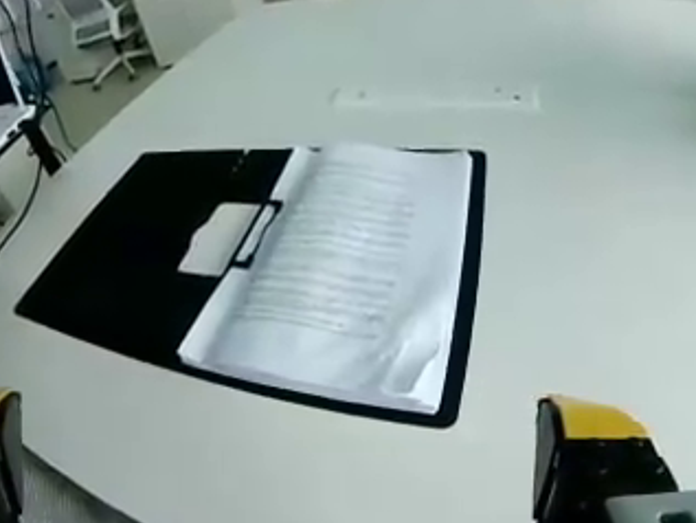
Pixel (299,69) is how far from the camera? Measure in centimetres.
75.8
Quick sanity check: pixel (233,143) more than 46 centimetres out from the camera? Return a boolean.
True
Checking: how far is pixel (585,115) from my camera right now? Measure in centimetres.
52.3
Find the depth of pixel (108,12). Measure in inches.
100.1
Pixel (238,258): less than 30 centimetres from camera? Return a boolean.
False
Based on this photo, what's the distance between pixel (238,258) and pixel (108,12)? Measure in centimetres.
309.7
